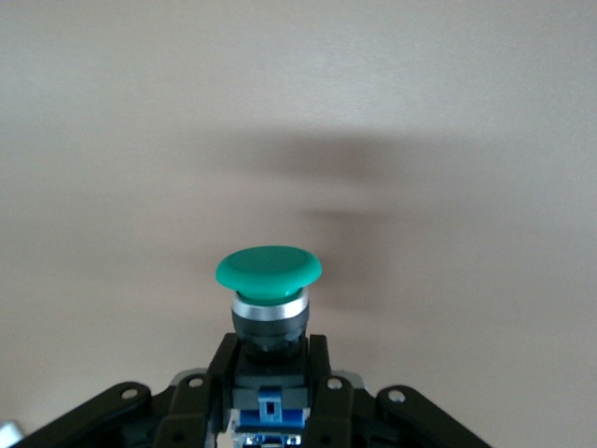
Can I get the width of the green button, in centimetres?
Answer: 3.7 cm.
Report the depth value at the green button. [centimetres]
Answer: 12.5 cm.
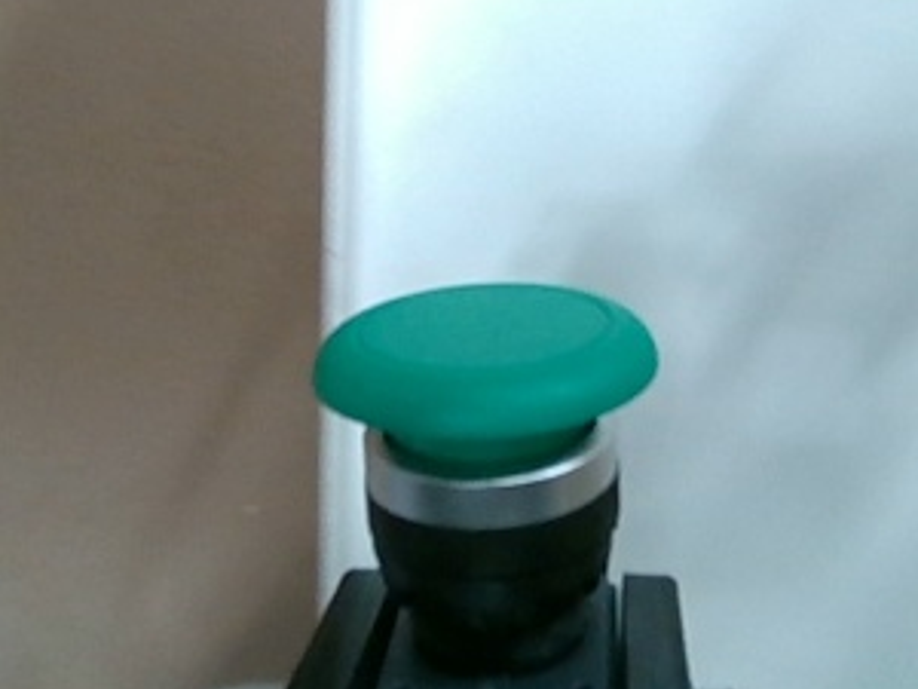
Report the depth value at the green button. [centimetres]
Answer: 12.6 cm.
